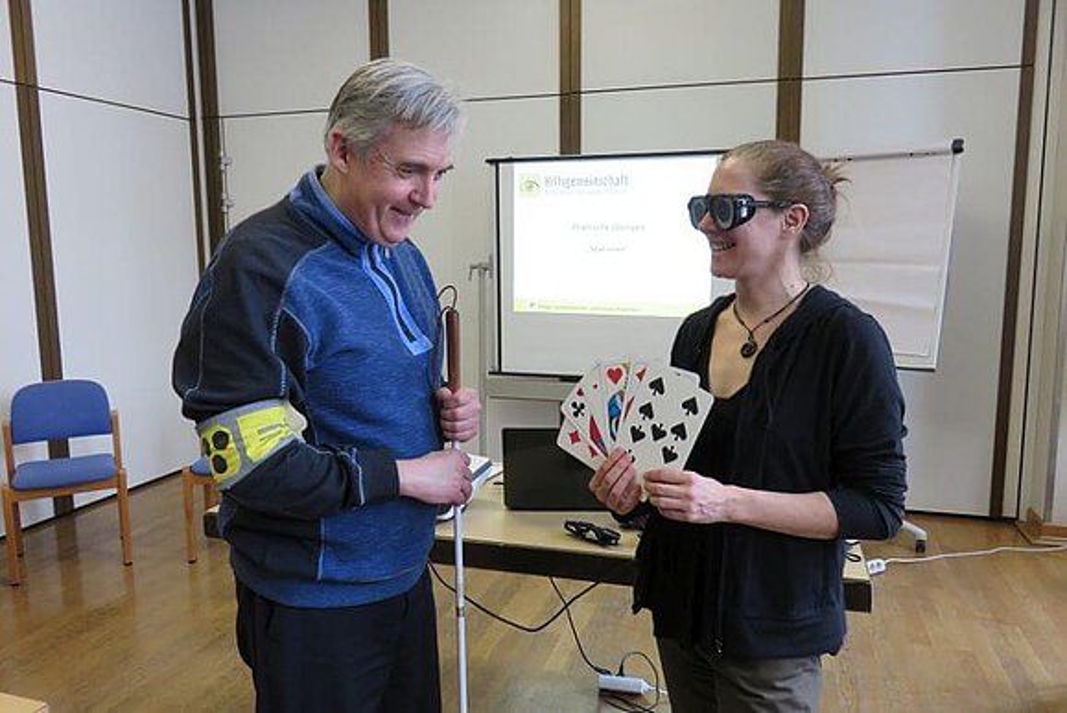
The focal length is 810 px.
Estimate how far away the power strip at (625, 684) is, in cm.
269.5
